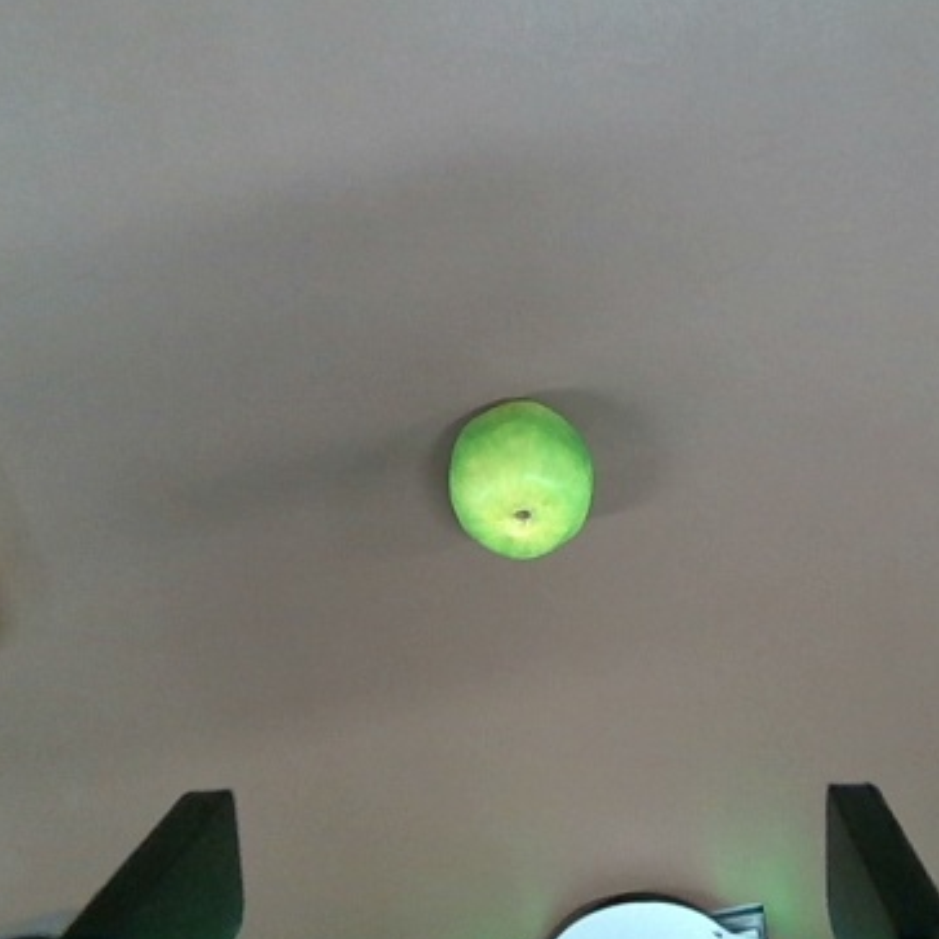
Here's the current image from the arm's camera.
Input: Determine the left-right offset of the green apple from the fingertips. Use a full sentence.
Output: The left/right displacement of the green apple relative to the tool tip is 1.0 inches left.
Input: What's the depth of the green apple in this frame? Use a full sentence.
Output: Measured from the camera, the green apple is 20.1 inches away.
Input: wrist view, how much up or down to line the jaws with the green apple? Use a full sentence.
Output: In the end effector's frame, the green apple's up/down displacement from the approach line is 0.3 inches up.
